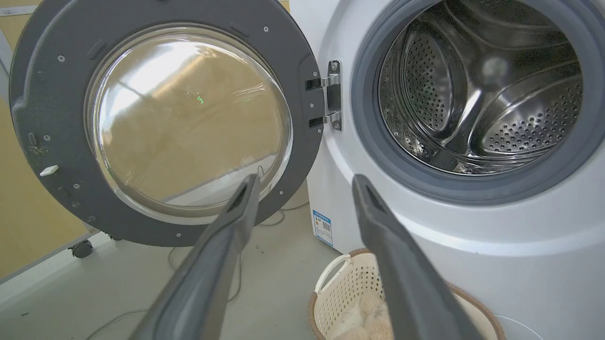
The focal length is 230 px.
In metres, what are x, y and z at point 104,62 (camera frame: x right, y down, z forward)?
(-0.257, -0.138, 0.291)

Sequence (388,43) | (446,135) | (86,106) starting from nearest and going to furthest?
1. (86,106)
2. (388,43)
3. (446,135)

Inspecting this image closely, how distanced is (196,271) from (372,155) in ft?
1.490

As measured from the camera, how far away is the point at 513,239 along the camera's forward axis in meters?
0.343

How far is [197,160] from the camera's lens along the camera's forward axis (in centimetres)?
37.8

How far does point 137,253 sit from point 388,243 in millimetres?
993

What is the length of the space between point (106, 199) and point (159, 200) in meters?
0.075

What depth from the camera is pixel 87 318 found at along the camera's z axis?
59.4 centimetres

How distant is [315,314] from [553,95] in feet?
2.327

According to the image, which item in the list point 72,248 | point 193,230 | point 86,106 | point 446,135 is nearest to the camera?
point 86,106

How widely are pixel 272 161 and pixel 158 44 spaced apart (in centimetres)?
24.3

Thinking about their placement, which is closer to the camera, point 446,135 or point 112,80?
point 112,80

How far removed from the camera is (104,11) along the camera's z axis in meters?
0.271

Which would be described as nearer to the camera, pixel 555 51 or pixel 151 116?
pixel 151 116

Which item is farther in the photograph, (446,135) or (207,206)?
(446,135)

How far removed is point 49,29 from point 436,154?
0.859m

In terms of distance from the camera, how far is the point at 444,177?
415 millimetres

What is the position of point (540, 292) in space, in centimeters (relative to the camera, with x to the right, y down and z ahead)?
(36.0, 18.7, 32.6)

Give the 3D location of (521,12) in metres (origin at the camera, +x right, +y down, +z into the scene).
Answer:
(0.463, -0.329, 0.456)

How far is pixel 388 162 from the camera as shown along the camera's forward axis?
459 millimetres

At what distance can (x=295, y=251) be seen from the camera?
0.745 metres

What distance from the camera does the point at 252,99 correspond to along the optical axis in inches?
14.90

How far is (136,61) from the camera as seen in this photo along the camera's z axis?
0.302 m
